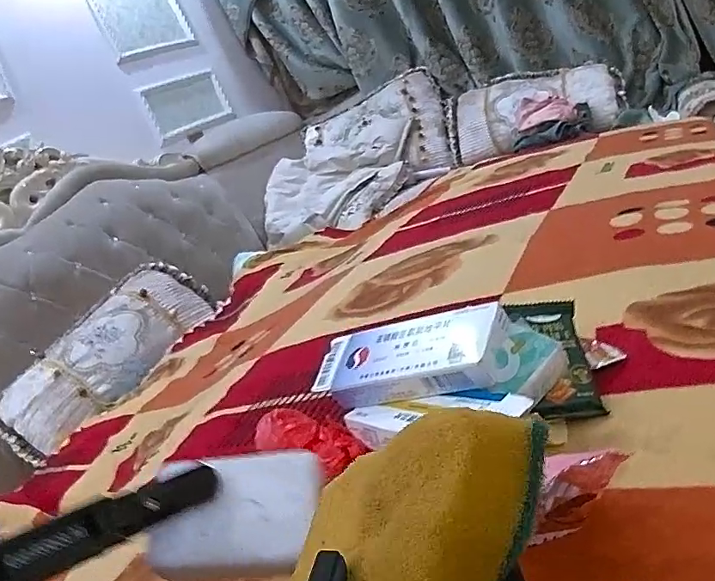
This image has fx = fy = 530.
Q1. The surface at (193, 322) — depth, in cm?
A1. Somewhere near 132.1 cm.

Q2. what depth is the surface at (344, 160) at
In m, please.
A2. 2.088 m from the camera.

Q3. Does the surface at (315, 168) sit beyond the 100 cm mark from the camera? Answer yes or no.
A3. yes

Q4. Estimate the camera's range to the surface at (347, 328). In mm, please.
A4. Approximately 604 mm.

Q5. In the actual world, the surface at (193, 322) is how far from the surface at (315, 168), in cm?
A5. I get 102.3 cm.

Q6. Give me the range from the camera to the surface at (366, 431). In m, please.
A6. 0.292 m, roughly.

